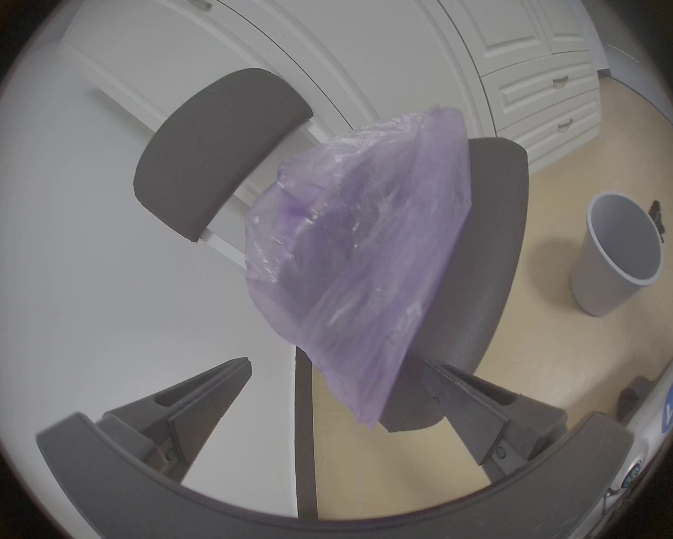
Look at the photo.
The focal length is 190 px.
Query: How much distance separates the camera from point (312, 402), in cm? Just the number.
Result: 64.4
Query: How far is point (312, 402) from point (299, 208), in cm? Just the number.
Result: 73.1
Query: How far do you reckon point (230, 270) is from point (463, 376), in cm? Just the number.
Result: 74.9
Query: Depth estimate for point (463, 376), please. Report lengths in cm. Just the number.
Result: 6.5
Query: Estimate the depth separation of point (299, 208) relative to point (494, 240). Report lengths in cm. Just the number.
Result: 10.1
